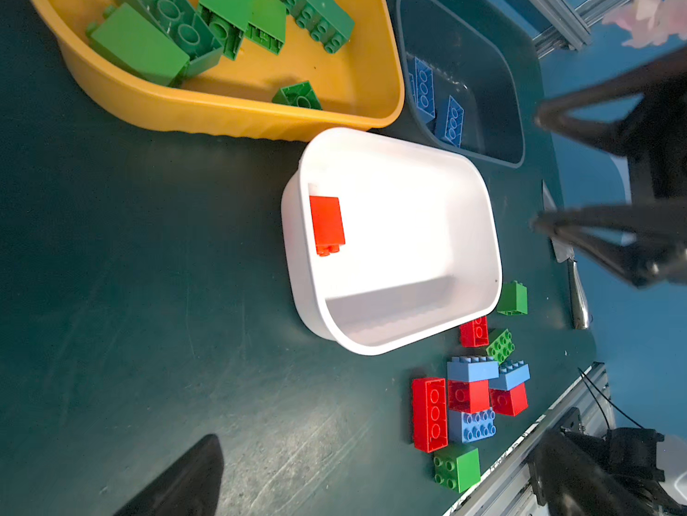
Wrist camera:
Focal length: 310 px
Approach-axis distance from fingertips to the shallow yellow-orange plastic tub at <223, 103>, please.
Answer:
14.3 centimetres
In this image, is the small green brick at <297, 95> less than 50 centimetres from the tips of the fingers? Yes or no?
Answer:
yes
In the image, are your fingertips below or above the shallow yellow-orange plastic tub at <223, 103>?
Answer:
below
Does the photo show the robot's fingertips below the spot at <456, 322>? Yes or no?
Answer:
yes
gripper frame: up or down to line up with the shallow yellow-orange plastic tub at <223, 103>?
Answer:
up
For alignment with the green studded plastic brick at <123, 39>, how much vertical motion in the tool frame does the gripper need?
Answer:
up by 11.5 centimetres
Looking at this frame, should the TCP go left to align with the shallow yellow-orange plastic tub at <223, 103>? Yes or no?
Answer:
yes
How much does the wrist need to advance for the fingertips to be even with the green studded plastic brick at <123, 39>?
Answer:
15.6 centimetres
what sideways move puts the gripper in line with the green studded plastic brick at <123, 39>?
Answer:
left by 14.5 centimetres
